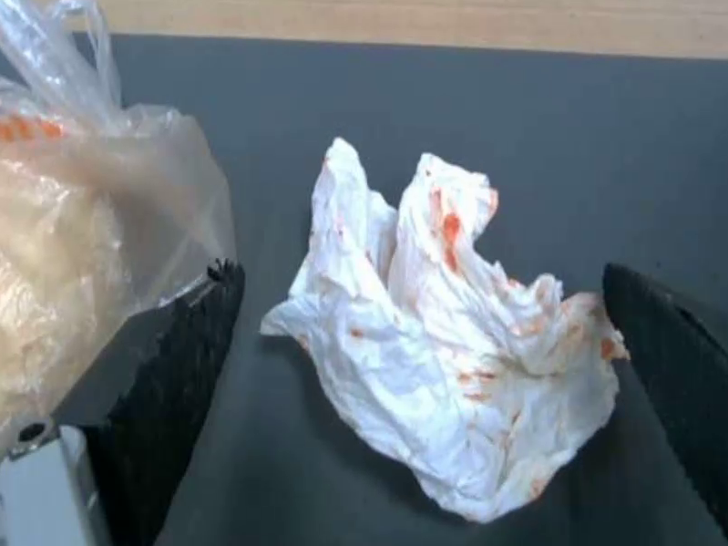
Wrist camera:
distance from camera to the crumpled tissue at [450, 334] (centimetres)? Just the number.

10.3

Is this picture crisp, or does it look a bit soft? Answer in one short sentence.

It looks a bit soft, with fine detail slightly blurred.

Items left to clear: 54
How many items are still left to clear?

54 items

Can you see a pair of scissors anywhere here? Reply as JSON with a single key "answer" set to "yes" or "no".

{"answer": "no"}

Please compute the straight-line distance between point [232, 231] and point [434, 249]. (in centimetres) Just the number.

6.8

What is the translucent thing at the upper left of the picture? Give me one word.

Bag

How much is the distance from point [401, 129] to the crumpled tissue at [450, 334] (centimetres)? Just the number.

8.7

